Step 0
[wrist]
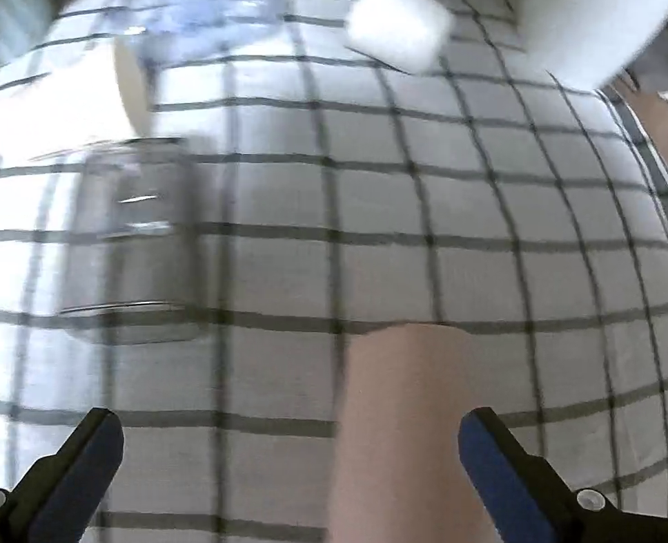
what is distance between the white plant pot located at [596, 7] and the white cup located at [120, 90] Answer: 36.9 cm
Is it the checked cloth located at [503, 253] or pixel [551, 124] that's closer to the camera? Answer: The checked cloth located at [503, 253]
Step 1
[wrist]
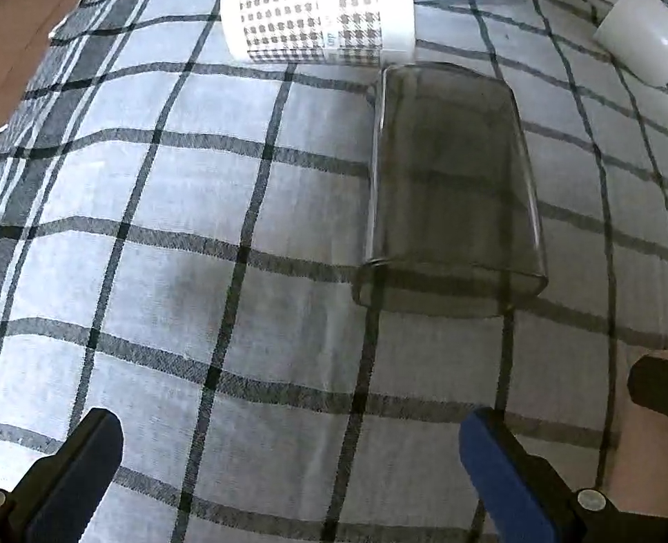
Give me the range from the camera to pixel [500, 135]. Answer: 14.9 cm
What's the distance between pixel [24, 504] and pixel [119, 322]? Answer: 12.1 cm
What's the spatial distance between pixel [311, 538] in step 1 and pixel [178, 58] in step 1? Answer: 26.3 cm
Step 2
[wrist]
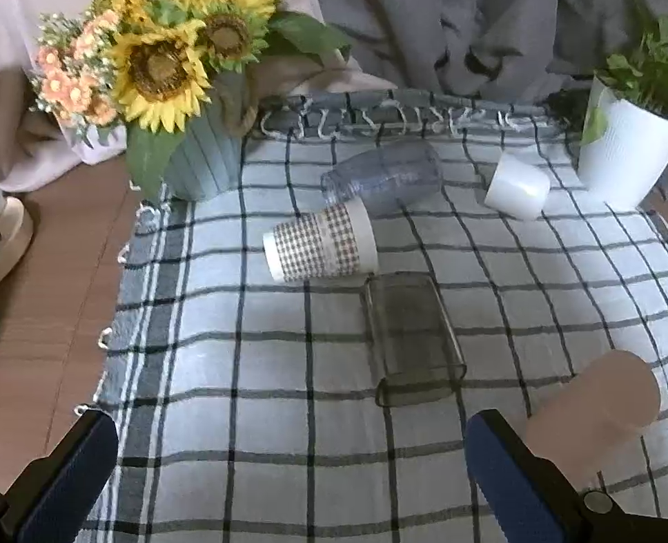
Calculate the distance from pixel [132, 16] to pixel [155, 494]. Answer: 38.5 cm
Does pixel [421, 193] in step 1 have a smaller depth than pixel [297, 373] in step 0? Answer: Yes
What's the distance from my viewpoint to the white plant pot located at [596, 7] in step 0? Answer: 25.6 cm
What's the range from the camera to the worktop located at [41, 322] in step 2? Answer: 37.7 cm
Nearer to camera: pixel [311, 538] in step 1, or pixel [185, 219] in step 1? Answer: Pixel [311, 538] in step 1
